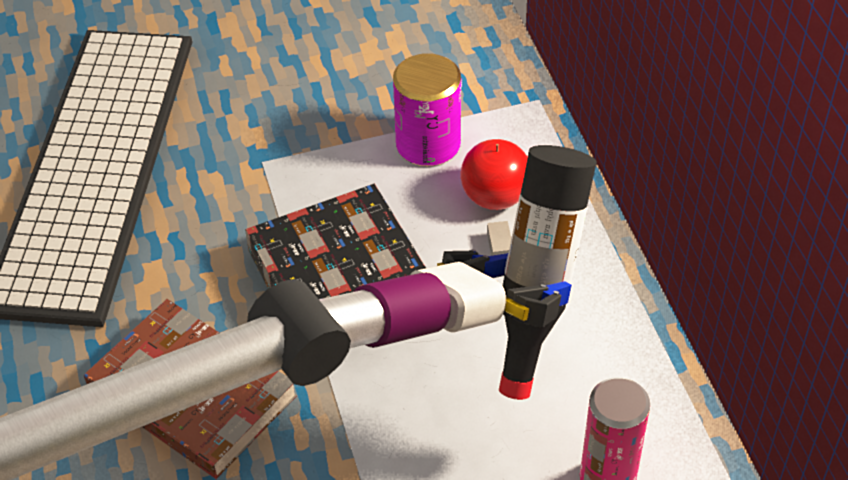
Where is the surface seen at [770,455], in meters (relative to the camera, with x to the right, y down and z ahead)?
(0.472, 0.294, 1.959)

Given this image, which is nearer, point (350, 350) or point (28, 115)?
point (350, 350)

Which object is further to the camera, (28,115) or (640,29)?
(640,29)

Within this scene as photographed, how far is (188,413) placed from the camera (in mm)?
1378

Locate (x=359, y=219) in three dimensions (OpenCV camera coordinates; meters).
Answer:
(-0.068, -0.022, 1.515)

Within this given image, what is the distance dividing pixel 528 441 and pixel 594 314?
0.555 feet

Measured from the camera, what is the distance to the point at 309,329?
106.5 cm

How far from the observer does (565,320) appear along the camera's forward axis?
4.827 feet

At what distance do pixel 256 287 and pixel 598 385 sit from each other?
0.419m

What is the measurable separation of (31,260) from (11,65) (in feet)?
1.084

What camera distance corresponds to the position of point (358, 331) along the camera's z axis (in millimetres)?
1113

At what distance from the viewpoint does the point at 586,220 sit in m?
1.558

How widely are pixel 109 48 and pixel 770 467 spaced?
103.9 centimetres

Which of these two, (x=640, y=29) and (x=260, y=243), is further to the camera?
(x=640, y=29)

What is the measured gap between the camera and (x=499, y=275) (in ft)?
4.262

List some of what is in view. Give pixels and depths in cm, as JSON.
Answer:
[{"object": "bottle", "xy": [543, 248], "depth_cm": 124.8}]

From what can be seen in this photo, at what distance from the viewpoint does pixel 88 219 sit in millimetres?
1551

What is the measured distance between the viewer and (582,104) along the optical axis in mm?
2408
